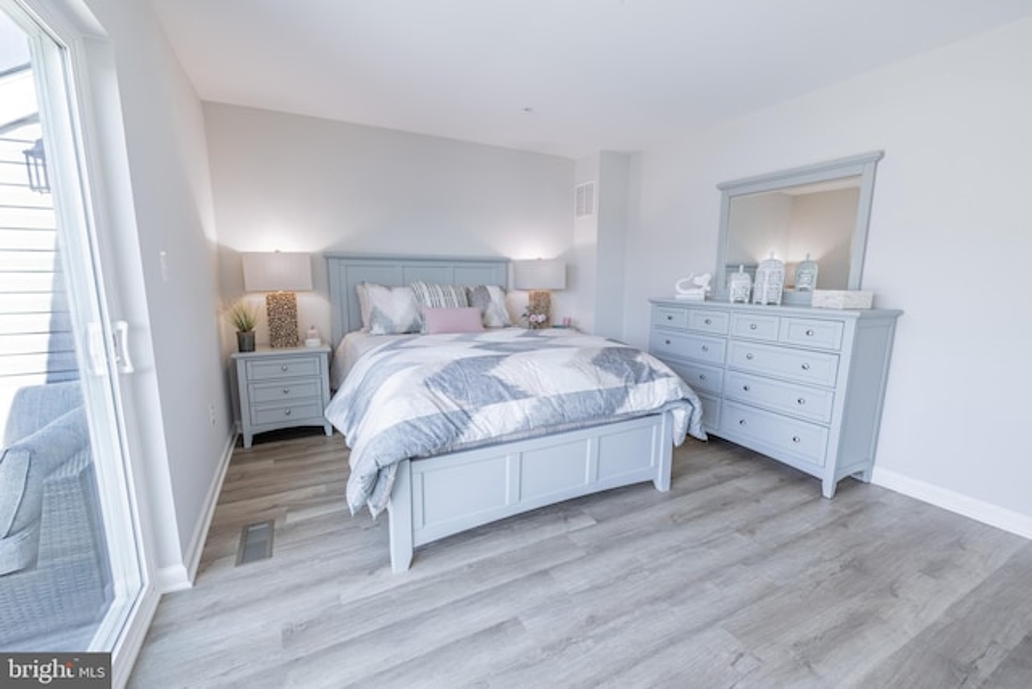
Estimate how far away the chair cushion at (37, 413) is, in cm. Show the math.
Opposite edges: (2, 436), (82, 396)
Actual span ≈ 25.2 cm
Span in the image = √((82 − 2)² + (436 − 396)²) = 89 px
Focal length ≈ 420 px
Depth = focal length × actual span / span in the image = 420 × 25.2 / 89 = 118.9 cm
